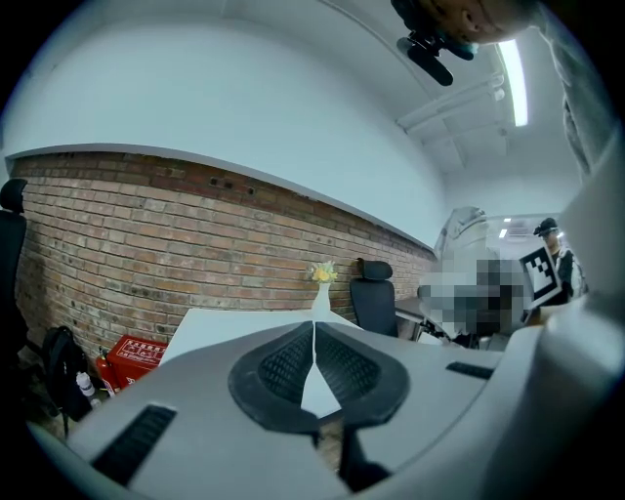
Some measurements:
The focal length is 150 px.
> Is the separation between the surface at x=294, y=306 and the camera under 48 cm?
No
> How far is the surface at x=311, y=196 from me, looking through this camera?
83.0 cm
> How far from the camera would you say the surface at x=430, y=263 is?
199.1 cm
